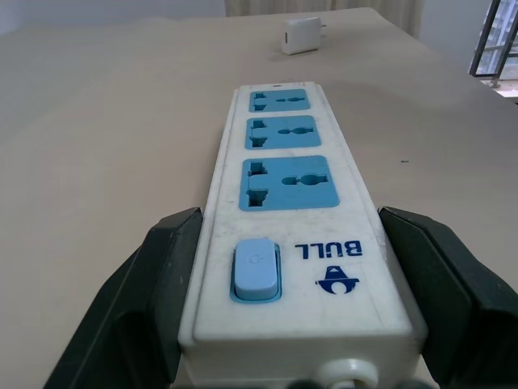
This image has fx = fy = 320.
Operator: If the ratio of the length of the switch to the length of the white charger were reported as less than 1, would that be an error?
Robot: No.
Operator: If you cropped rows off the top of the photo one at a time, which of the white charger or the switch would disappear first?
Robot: The white charger.
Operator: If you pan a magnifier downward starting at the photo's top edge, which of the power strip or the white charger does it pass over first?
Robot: The white charger.
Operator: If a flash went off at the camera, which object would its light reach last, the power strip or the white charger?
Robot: The white charger.
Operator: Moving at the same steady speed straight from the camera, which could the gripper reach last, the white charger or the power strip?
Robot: The white charger.
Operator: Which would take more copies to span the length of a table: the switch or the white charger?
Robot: The switch.
